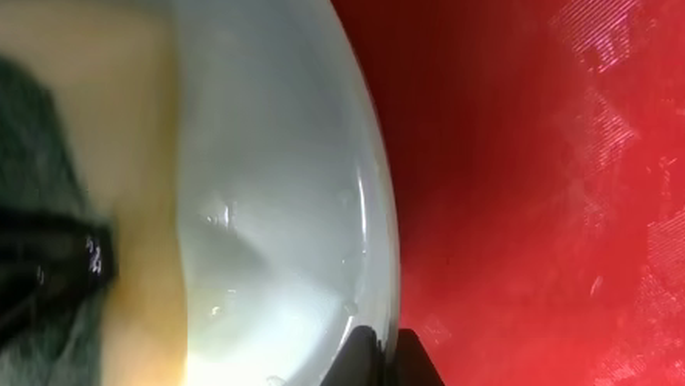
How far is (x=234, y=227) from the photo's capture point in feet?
0.384

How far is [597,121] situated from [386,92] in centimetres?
3.8

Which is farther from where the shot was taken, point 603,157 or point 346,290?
point 346,290

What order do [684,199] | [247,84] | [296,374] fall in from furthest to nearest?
[296,374], [247,84], [684,199]

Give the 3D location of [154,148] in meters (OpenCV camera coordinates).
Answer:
(-0.041, -0.010, 0.113)

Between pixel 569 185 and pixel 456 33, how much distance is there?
0.034 metres

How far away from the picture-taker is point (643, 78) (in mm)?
76

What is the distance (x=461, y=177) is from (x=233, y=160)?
4.9cm

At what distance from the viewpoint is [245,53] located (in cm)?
10.2

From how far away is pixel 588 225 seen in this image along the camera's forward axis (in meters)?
0.089

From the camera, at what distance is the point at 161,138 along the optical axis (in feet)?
0.371

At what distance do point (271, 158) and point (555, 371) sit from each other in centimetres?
7.4

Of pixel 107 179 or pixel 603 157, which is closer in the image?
pixel 603 157

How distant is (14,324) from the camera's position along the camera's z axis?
0.109 metres

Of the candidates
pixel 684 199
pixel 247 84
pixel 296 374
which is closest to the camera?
pixel 684 199

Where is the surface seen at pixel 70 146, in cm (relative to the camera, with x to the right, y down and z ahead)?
(-5.2, -0.9, 10.0)

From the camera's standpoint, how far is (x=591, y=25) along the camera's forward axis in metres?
0.076

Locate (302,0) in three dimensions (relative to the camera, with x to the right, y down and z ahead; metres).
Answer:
(-0.007, -0.036, 0.093)

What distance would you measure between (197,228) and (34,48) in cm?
4.9

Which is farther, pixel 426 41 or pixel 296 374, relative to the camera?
pixel 296 374

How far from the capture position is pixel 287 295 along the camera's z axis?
0.120m

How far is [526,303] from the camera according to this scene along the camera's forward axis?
100 millimetres

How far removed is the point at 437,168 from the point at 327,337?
1.97 inches
